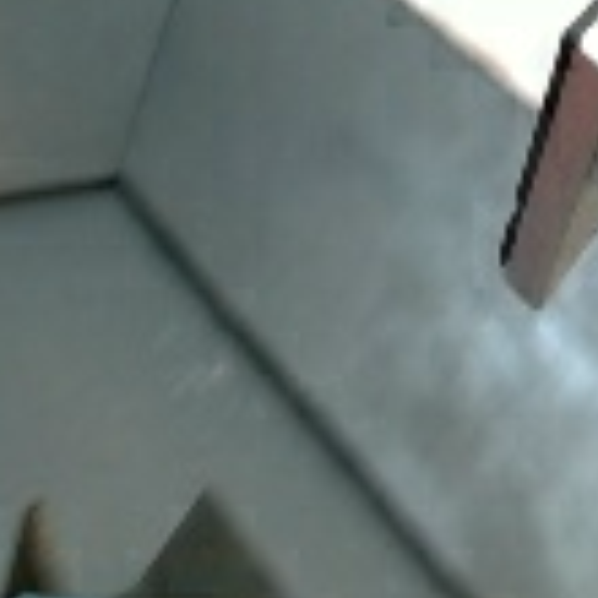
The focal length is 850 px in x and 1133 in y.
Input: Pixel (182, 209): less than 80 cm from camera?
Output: Yes.
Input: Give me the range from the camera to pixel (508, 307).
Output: 48.4 cm.
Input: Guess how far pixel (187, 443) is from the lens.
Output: 43.3 cm.
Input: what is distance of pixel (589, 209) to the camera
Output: 12.0 cm.
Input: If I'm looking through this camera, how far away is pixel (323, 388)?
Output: 48.2 cm.
